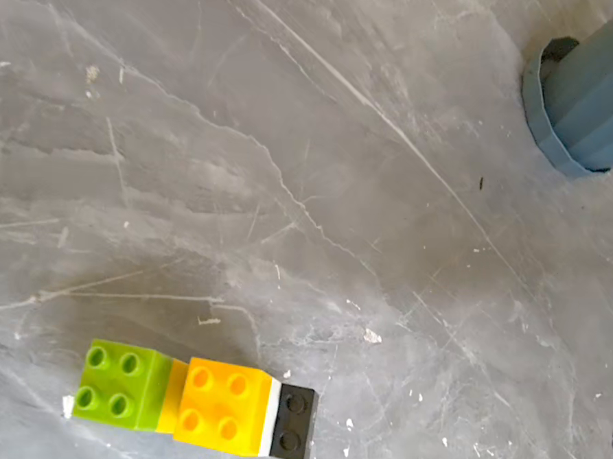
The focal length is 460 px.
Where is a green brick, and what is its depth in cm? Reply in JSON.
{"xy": [123, 381], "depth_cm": 19.0}
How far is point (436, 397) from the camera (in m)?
0.34
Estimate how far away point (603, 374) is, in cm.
44.0
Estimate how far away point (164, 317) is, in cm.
26.2
